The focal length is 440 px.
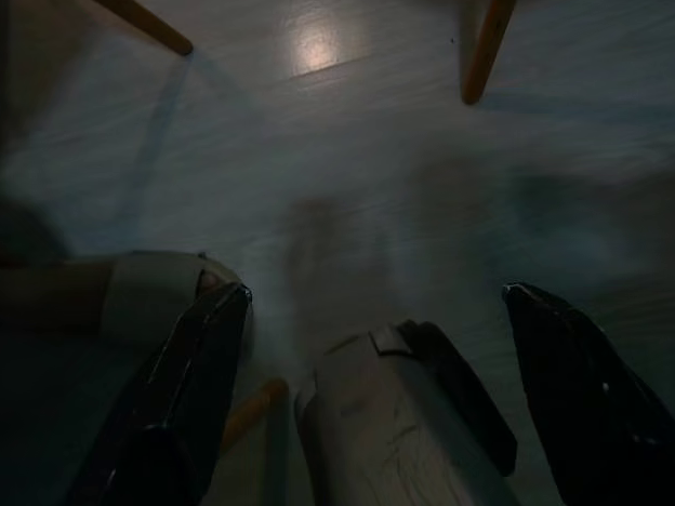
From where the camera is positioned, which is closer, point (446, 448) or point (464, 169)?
point (446, 448)

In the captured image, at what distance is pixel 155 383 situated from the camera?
7.2 centimetres

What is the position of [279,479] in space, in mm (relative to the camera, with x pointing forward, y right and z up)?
(467, -62, -241)

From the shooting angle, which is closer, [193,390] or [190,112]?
[193,390]

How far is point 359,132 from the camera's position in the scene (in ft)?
1.686

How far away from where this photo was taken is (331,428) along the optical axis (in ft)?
0.526

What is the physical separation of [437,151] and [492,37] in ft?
0.417

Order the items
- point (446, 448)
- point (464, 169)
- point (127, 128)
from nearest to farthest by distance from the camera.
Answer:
point (446, 448) → point (464, 169) → point (127, 128)

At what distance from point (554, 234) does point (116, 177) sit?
20.54 inches

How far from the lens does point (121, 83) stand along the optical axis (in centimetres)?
56.8

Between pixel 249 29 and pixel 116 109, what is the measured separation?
0.199 meters

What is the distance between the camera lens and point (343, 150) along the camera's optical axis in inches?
20.22

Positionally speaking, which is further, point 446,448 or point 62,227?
point 62,227

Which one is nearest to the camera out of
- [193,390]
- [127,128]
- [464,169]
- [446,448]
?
[193,390]

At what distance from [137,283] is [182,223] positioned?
3.70 inches

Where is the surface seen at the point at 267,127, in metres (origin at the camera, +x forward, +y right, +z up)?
(0.531, -0.084, 0.152)

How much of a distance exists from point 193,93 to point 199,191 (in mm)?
130

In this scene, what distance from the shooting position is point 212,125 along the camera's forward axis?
54.0 cm

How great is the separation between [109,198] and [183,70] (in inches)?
7.33

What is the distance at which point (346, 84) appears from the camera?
0.525m

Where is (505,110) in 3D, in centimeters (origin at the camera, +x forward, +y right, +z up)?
(49.3, 19.1, 16.2)

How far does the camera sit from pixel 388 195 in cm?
49.9

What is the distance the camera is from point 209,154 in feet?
1.757
